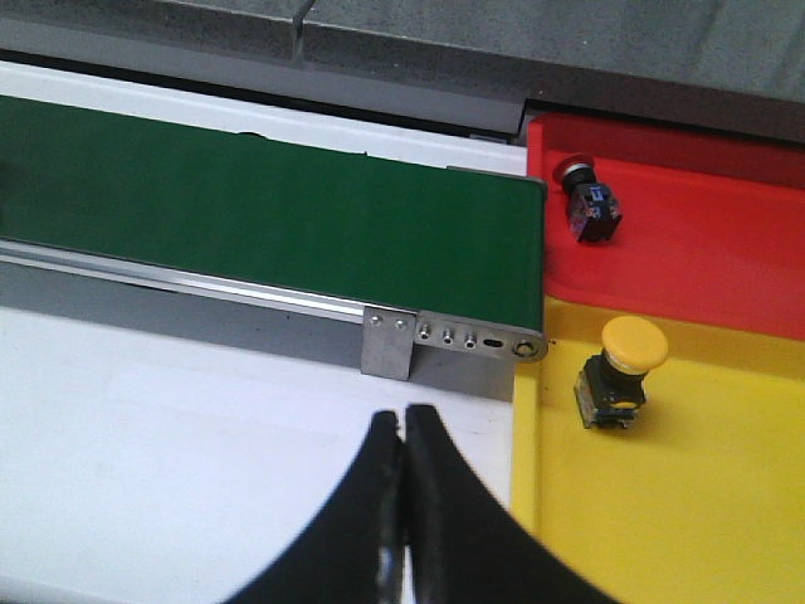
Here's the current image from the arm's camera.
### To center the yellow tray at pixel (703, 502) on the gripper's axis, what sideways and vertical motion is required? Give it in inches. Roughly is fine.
right by 7in, down by 7in

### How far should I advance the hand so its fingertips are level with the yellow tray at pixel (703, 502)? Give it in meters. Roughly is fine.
0.21m

